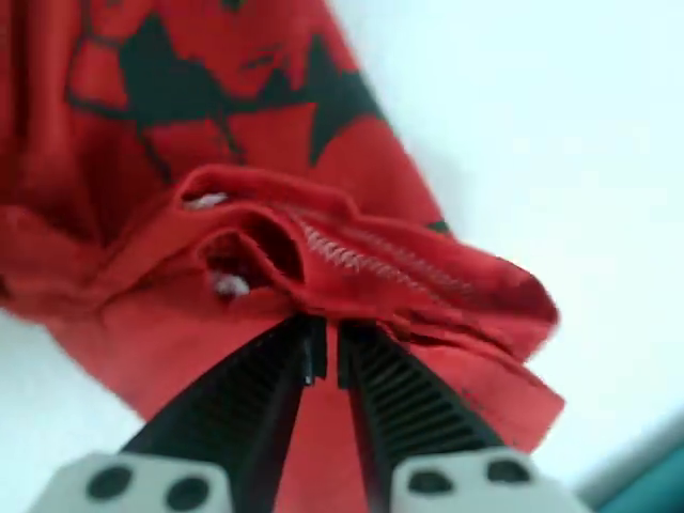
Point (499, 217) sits 15.7 cm from the camera.
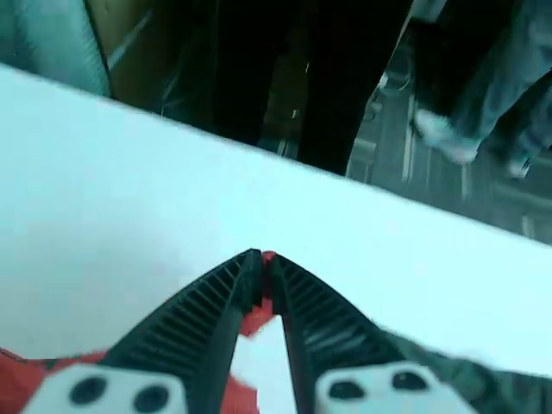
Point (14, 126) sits 41.3 cm from the camera.
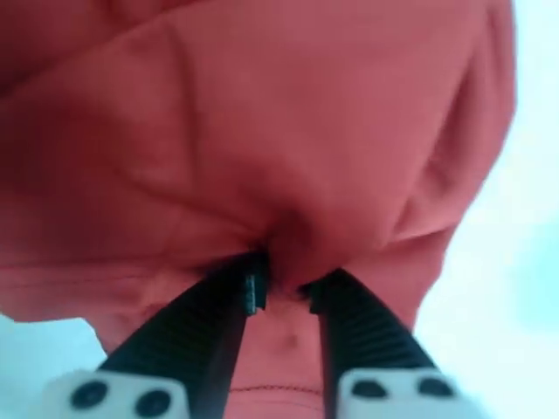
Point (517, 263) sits 11.3 cm from the camera.
